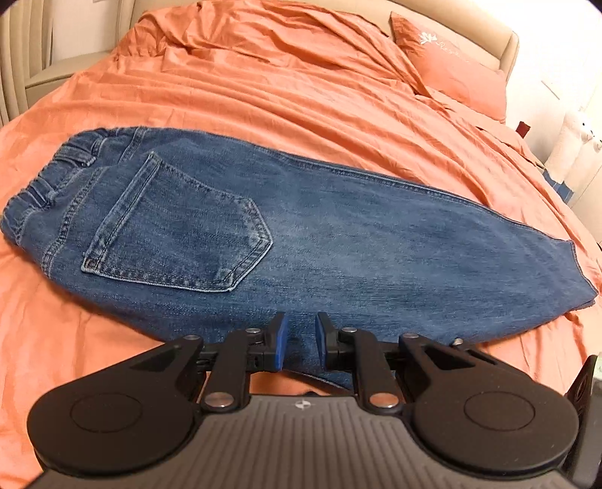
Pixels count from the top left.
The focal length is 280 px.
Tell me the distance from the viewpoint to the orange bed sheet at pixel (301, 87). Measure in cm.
52.0 centimeters.
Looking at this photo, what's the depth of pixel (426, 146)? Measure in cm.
47.5 centimeters.
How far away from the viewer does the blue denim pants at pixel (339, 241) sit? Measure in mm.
264 millimeters.
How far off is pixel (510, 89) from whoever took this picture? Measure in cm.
110.2 centimeters.
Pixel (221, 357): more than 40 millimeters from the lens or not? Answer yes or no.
Yes.
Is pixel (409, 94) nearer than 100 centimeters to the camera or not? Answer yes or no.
Yes.
